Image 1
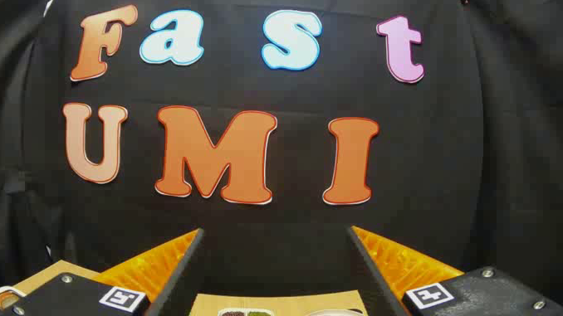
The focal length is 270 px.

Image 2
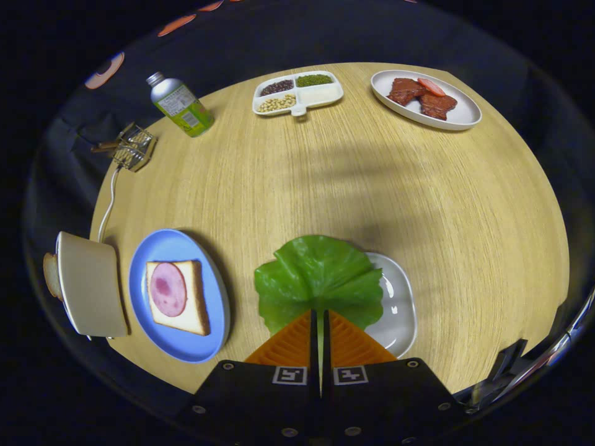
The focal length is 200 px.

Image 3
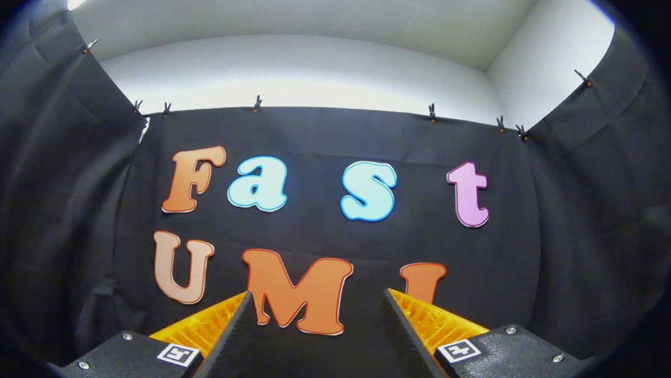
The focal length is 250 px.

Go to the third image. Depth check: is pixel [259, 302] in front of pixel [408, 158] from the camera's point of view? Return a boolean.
True

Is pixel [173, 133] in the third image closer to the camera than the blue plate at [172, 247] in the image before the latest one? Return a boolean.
False

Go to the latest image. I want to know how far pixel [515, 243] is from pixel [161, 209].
55.7 inches.

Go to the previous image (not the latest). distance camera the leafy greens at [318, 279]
6.4 inches.

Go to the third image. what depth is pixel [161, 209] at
32.9 inches.

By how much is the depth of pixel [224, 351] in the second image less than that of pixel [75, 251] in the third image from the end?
25.4 inches.

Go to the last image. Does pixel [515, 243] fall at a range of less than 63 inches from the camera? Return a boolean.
True

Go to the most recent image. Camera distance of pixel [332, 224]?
30.9 inches.

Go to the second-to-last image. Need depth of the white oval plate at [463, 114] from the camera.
7.8 inches.

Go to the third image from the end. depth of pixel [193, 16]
29.5 inches.

